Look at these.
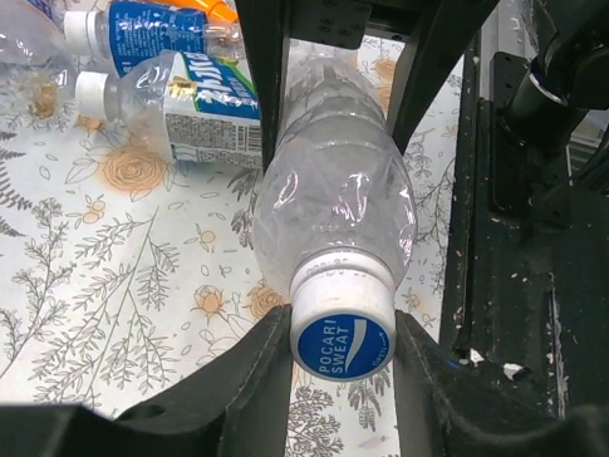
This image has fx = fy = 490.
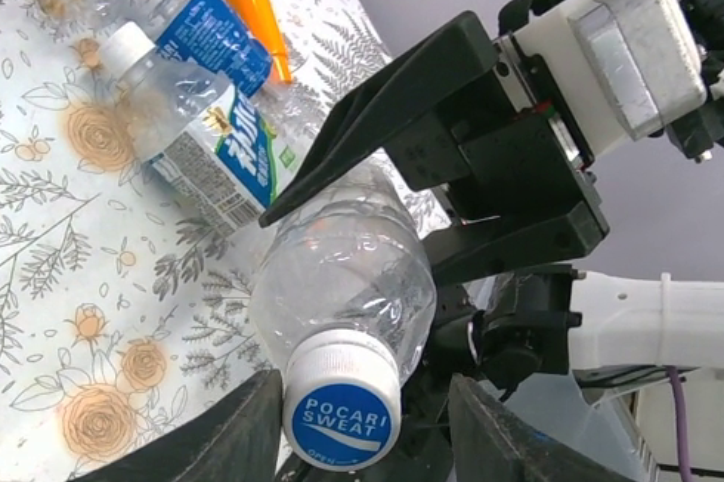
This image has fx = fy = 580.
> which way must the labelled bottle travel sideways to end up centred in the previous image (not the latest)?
right
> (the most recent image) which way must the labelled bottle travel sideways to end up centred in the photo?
right
